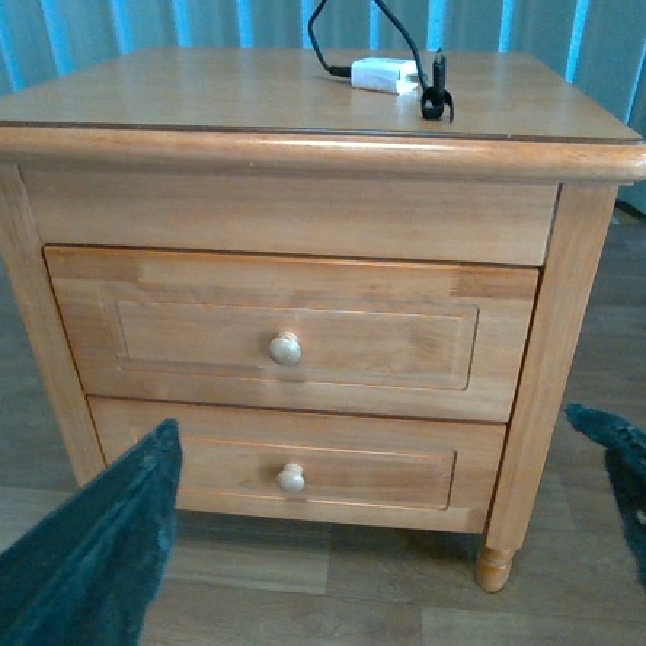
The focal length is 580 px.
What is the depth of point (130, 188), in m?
0.41
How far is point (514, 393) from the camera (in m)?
0.47
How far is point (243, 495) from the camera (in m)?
0.57
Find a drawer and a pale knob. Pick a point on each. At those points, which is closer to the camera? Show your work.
Drawer: pixel (390, 339), depth ≈ 45.0 cm
Pale knob: pixel (291, 479), depth ≈ 52.3 cm
Depths: 45.0 < 52.3
Closer: drawer
